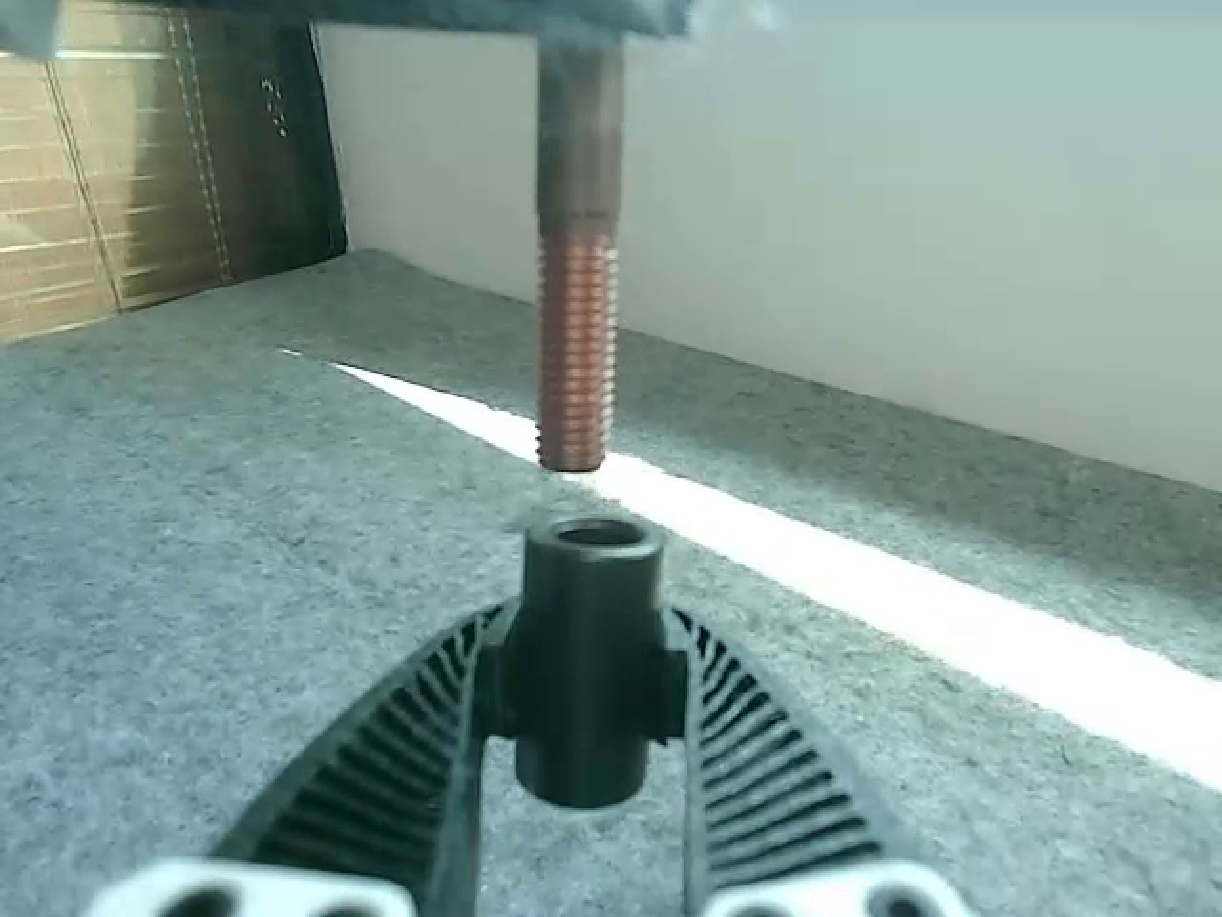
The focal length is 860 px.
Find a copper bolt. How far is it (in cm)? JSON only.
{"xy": [579, 75], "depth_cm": 8.9}
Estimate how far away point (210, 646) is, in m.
0.321
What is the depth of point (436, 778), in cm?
9.0
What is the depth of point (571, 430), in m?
0.097
